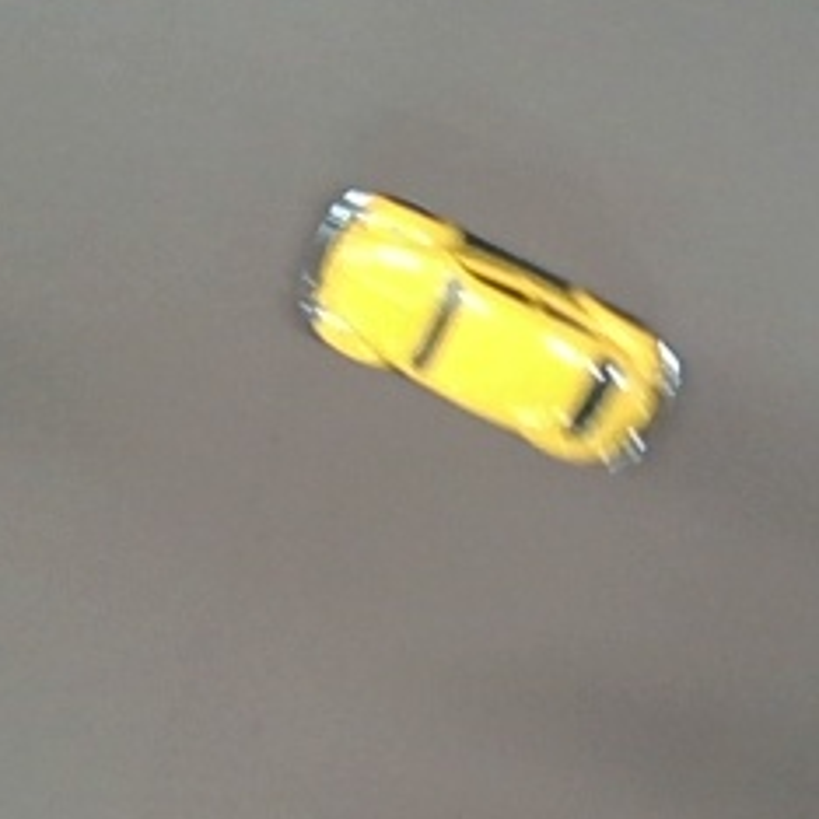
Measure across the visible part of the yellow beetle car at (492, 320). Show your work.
Actual size: about 4.7 cm
Edge pixels: (454, 400), (521, 261)
Size in the image = sqrt((521 - 454)^2 + (400 - 261)^2) = 154 px
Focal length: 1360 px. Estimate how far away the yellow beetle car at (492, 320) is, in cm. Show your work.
Distance from the camera = focal length * actual size / size in the image = 1360 * 4.7 / 154 = 41.5 cm
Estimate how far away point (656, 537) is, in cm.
43.4
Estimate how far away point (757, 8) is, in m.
0.38
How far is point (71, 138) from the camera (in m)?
0.40
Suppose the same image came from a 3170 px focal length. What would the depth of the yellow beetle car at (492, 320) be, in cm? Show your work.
Distance from the camera = focal length * actual size / size in the image = 3170 * 4.7 / 154 = 96.7 cm
